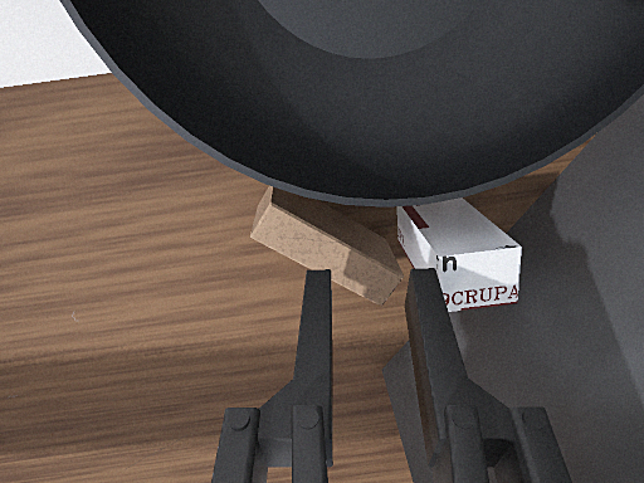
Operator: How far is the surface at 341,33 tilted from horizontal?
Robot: 0°
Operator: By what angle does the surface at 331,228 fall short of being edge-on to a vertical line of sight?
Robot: 0°
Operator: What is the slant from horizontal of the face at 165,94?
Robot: 77°
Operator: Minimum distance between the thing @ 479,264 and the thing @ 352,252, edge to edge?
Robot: 0.2 inches
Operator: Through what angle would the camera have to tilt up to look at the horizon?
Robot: 68°
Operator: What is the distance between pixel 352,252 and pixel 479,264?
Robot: 1.7 inches
